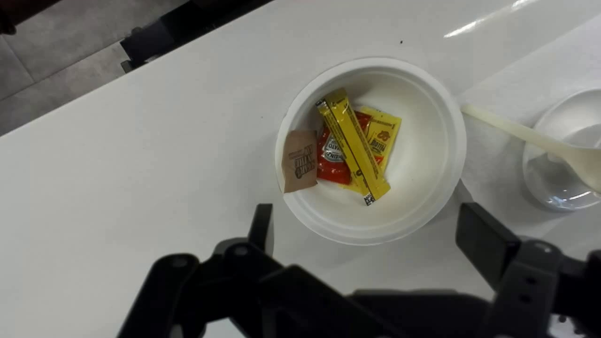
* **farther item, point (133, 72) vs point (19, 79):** Point (19, 79).
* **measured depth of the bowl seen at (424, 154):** 31.0 cm.
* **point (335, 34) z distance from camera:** 29.9 cm.
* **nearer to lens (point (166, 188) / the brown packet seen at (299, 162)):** The brown packet seen at (299, 162).
